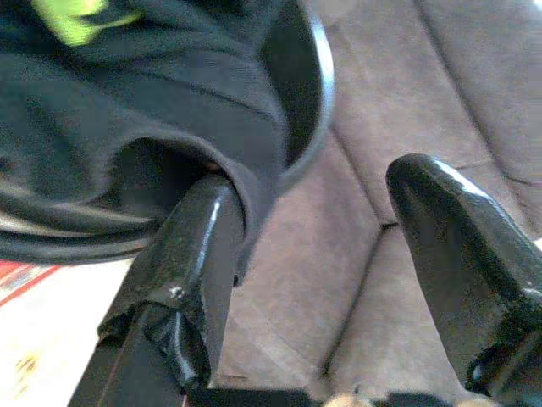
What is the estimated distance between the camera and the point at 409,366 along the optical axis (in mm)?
577

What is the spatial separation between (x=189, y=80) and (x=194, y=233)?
0.233 feet

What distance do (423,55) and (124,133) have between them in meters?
0.857

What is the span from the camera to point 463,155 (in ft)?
2.708

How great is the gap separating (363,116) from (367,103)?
3.0 centimetres

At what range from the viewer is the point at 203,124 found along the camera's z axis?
0.111 m

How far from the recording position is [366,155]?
2.819 ft

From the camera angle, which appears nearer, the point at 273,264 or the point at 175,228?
the point at 175,228

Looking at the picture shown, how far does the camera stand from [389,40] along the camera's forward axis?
2.566ft

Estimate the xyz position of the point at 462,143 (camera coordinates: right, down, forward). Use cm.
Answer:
(45.9, -13.0, 82.0)

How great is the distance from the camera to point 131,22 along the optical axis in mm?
112

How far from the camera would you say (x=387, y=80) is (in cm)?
79.8

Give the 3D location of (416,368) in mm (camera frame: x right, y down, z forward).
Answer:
(245, 292, 579)

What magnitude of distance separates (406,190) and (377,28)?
82.0 cm

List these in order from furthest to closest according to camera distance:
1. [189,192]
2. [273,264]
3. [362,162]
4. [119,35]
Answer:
[362,162] > [273,264] > [119,35] > [189,192]

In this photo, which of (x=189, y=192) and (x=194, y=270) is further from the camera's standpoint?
(x=189, y=192)

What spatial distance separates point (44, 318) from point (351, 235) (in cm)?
66.5

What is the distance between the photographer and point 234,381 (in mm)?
750

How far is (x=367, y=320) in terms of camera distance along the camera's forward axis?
655mm

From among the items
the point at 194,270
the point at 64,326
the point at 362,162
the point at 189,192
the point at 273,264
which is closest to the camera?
the point at 194,270

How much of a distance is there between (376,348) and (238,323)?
24.7cm

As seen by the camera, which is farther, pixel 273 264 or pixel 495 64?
pixel 495 64

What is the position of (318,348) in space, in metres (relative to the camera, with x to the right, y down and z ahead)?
(0.081, 0.270, 0.606)
